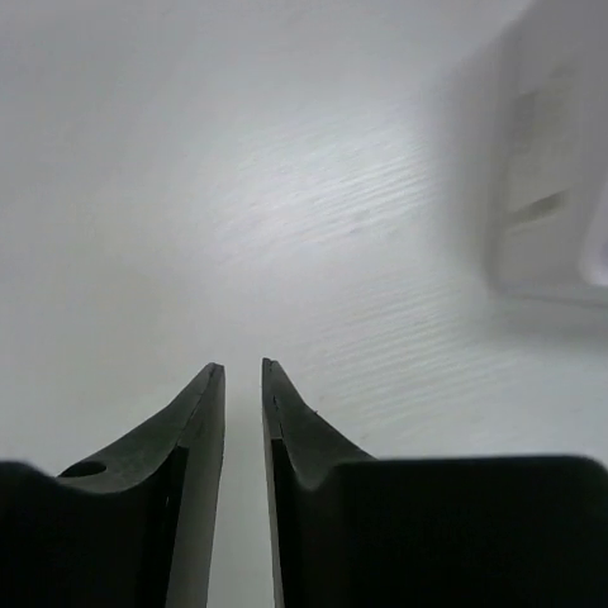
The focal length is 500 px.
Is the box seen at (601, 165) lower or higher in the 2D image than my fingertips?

Higher.

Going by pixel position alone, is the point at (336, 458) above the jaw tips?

No.

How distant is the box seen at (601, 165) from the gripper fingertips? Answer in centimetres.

15.4 cm.

